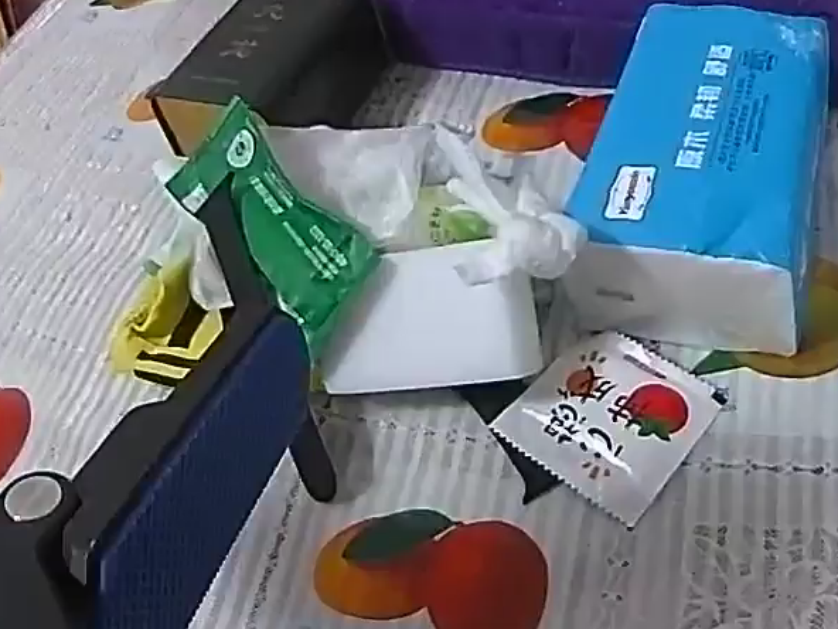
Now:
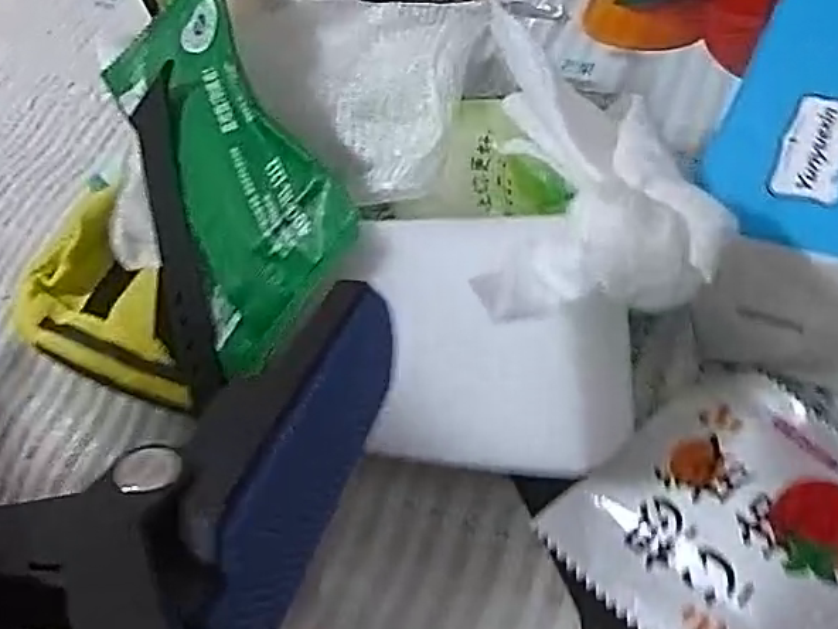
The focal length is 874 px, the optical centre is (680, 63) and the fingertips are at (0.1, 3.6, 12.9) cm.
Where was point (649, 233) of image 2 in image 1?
[541, 236]
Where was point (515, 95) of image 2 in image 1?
[455, 179]
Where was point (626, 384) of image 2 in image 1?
[535, 327]
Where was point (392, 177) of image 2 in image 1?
[387, 232]
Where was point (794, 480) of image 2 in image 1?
[639, 386]
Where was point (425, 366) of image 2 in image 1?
[424, 323]
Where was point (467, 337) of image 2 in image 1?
[451, 299]
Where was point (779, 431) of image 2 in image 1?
[628, 361]
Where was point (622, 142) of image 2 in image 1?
[521, 198]
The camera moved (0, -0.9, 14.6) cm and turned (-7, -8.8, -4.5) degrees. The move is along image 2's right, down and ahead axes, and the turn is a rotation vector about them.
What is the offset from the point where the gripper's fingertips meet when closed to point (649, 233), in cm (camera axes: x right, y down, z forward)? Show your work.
Match in image 1: (541, 236)
Lens distortion: small
Without the rotation = (541, 236) rotated by (7, 8.8, 4.5) degrees = (669, 120)
Shift in y = 120 − 233 = -113 px
Pixels from centre = 120 − 63 = 57 px
Depth = (focal length × move down − pixels from centre × move ahead) / shift = (874 × (-0.9) − 57 × 14.6) / (-113) = (-786.6 − 832.2) / (-113) = -1618.8 / (-113) = 14.3 cm
Right of the camera = (x − centre x) × depth / focal length = (649 − 680) × 14.3 / 874 = -0.5 cm
Down from the camera = (y − centre y) × depth / focal length = (233 − 63) × 14.3 / 874 = 2.8 cm
From the fingertips = (right, down, depth) − fingertips = (-0.5, 2.8, 14.3) − (0.1, 3.6, 12.9) = (-0.6, -0.8, 1.4) cm
If I closed now, would that point be between the fingertips? no
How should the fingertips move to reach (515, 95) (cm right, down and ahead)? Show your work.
Match in image 1: (455, 179)
Lens distortion: too large to triangulate
Depth ≈ 20.8 cm
Right of the camera = (x − centre x) × depth / focal length = (515 − 680) × 20.8 / 874 = -3.9 cm
Down from the camera = (y − centre y) × depth / focal length = (95 − 63) × 20.8 / 874 = 0.8 cm
From the fingertips = (right, down, depth) − fingertips = (-3.9, 0.8, 20.8) − (0.1, 3.6, 12.9) = (-4.0, -2.8, 7.9) cm
If I closed now, would that point be between the fingertips? no
